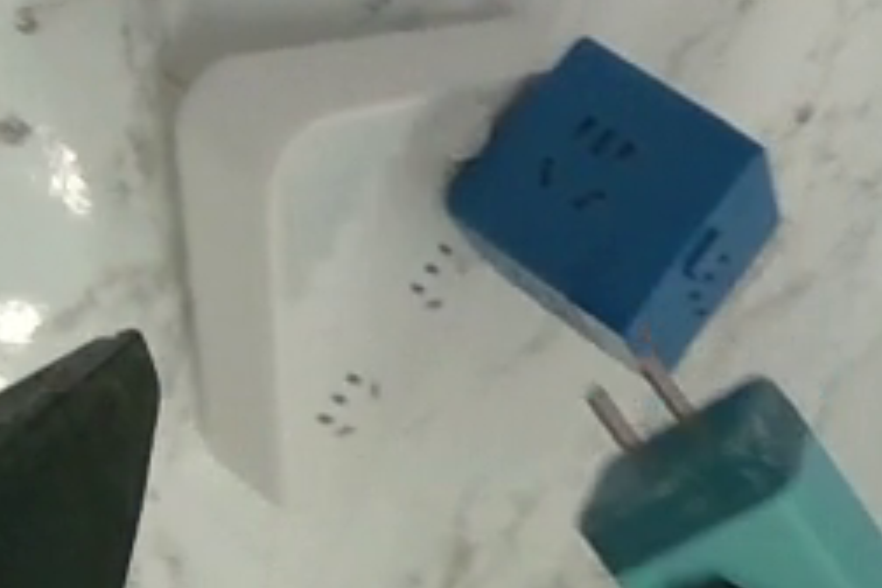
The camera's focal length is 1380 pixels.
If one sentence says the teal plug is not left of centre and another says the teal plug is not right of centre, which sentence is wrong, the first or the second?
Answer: the second
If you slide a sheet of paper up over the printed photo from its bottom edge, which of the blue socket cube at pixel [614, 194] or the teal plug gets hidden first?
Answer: the teal plug
